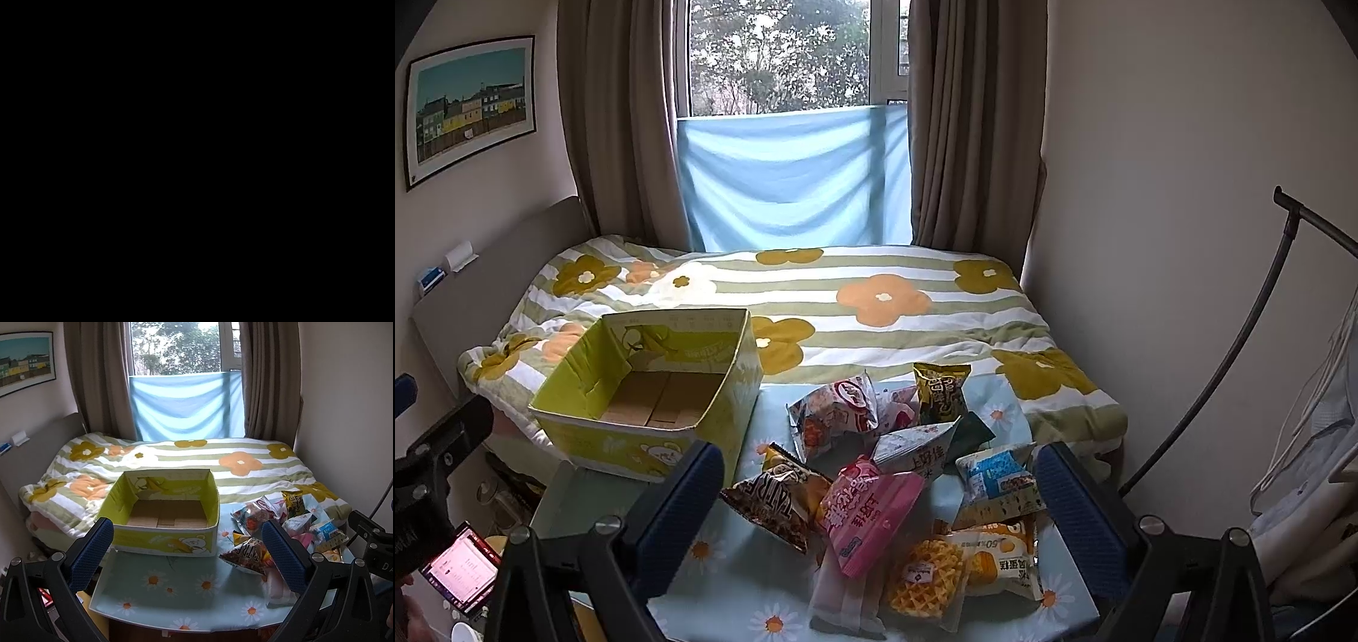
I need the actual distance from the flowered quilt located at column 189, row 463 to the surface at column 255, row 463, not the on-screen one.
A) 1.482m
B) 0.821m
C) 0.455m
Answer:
C
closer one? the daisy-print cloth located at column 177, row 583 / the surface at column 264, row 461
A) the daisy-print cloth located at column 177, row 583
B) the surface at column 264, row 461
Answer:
A
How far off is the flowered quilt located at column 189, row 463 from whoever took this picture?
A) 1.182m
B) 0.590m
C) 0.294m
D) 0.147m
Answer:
A
